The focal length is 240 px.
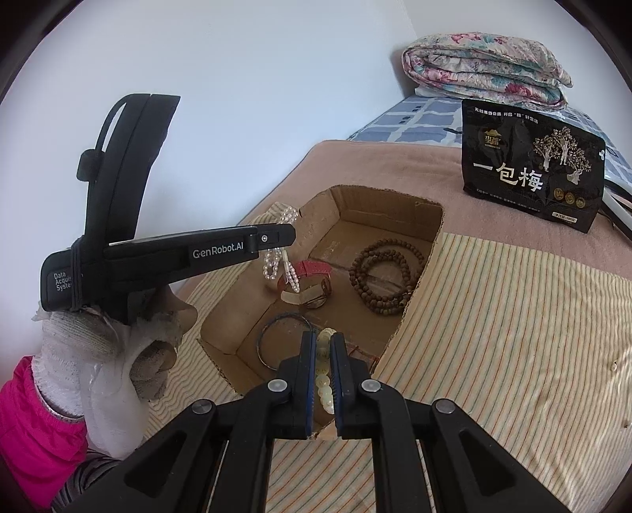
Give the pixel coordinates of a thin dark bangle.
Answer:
(276, 339)

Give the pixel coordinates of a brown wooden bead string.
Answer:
(385, 278)

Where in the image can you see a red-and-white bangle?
(314, 288)

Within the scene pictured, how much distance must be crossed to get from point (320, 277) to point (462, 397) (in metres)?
0.191

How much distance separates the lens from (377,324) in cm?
23.9

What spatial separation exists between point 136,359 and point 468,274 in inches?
12.19

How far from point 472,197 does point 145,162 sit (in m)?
0.398

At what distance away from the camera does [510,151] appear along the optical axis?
0.728 ft

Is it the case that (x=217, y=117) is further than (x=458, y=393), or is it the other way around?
(x=217, y=117)

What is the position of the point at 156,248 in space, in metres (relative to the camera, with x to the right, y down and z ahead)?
(-0.067, -0.010, 0.083)

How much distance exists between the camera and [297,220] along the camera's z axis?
1.013 ft

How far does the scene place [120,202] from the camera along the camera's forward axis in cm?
8.4

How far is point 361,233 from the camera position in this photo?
1.068 feet

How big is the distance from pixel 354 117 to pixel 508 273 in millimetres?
674

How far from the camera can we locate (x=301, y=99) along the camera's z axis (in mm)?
496

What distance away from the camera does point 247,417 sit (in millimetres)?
60

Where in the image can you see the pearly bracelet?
(290, 272)

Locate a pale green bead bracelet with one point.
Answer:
(324, 367)

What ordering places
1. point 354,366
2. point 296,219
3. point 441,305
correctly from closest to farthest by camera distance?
point 354,366 → point 441,305 → point 296,219

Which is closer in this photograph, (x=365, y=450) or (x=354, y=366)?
(x=354, y=366)

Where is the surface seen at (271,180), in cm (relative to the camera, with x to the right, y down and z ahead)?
(-10.9, -21.5, 52.5)

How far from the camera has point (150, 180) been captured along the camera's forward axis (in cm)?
32.6
